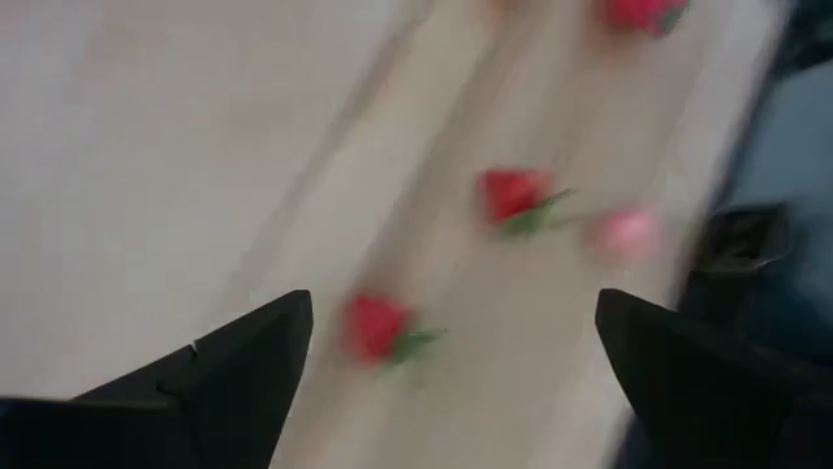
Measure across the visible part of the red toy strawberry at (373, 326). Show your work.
True size ≈ 3.9 cm
Opposite edges: (347, 308), (413, 354)
Size in the image = √((413 - 347)² + (354 - 308)²) = 80 px
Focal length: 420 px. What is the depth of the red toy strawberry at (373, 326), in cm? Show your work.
Distance from the camera = focal length × true size / size in the image = 420 × 3.9 / 80 = 20.5 cm
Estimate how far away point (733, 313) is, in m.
0.239
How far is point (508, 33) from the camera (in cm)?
24.6
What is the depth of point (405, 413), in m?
0.213
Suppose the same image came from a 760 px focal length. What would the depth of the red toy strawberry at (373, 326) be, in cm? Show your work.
Distance from the camera = focal length × true size / size in the image = 760 × 3.9 / 80 = 37.0 cm
